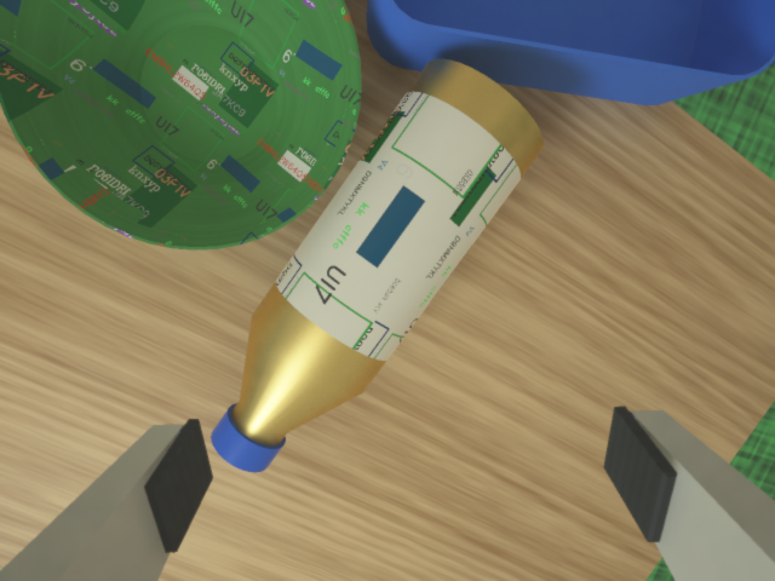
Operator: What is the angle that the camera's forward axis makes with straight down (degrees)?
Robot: 13 degrees
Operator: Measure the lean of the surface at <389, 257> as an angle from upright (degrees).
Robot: 88 degrees
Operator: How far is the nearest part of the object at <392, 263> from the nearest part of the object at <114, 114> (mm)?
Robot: 5 mm
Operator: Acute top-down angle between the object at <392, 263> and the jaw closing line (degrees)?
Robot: 52 degrees
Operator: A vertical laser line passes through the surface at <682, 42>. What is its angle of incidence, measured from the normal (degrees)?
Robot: 0 degrees
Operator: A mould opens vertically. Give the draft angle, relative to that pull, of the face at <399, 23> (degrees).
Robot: 1 degree
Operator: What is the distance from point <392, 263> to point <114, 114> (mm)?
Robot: 134 mm
